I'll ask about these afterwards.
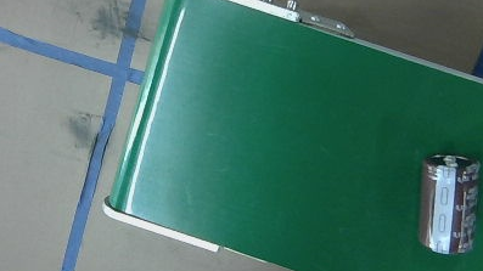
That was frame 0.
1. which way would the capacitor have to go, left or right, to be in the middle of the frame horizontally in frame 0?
Left.
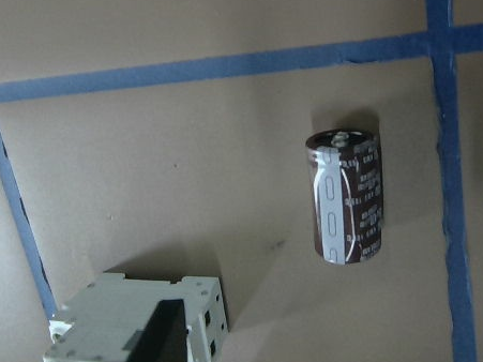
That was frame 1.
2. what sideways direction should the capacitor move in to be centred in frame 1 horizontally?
Left.
